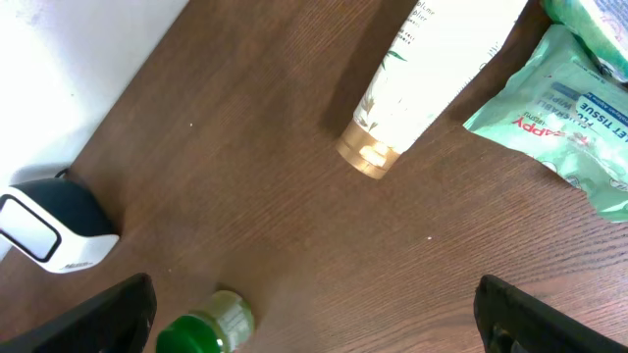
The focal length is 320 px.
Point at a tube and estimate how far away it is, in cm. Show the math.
Pixel: (454, 30)
Endpoints: (388, 50), (457, 94)
Size in pixels = sqrt((457 - 388)^2 + (94 - 50)^2) = 82 px
True size: about 5.8 cm
Distance = focal length * true size / size in pixels = 320 * 5.8 / 82 = 22.6 cm
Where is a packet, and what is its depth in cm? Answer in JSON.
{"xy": [554, 117], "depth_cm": 19.3}
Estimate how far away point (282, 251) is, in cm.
33.7
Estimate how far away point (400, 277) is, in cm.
28.9
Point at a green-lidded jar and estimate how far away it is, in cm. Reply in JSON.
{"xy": [214, 328], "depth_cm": 31.1}
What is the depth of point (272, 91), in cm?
31.7
